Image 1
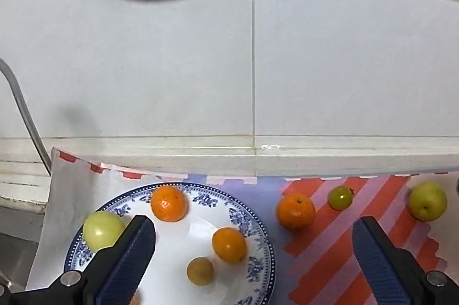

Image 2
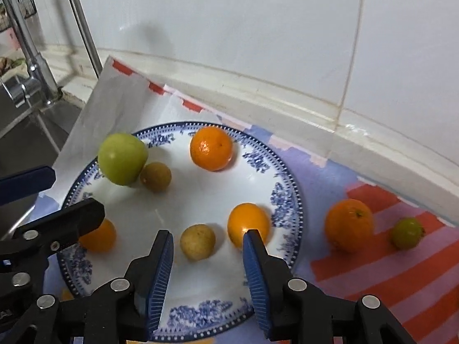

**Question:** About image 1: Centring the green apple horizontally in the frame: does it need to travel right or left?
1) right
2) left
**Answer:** 2) left

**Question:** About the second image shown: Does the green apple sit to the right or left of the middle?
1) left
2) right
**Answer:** 1) left

